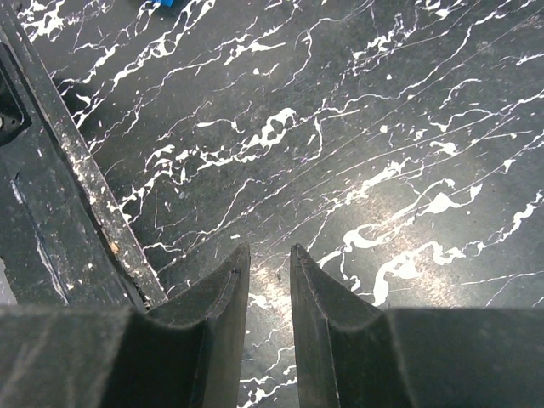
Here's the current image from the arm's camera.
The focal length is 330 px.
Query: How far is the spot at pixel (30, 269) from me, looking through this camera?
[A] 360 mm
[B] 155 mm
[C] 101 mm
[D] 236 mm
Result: [A] 360 mm
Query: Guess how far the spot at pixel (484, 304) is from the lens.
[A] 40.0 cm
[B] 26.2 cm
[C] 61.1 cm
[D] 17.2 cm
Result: [B] 26.2 cm
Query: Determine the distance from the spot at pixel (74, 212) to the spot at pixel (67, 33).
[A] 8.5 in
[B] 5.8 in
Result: [A] 8.5 in
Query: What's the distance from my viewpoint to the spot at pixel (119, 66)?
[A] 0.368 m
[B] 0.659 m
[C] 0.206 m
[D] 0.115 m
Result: [A] 0.368 m
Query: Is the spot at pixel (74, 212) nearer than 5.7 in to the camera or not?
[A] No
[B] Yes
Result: [A] No
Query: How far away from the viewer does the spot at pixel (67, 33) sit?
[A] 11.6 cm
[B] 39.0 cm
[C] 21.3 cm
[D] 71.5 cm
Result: [B] 39.0 cm
